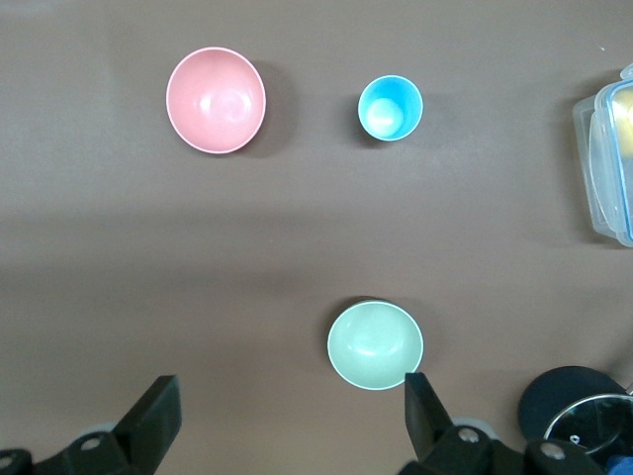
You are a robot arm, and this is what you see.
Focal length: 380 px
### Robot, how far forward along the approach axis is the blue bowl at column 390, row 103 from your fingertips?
roughly 380 mm

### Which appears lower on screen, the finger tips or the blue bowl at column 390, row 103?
the finger tips

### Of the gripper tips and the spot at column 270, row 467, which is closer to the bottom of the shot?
the spot at column 270, row 467

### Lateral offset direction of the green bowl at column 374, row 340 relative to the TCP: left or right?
right

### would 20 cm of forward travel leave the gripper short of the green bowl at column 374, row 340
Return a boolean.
true

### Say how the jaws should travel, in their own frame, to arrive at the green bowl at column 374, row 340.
100 mm to the right; 146 mm down; 411 mm forward

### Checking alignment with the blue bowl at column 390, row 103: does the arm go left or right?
right

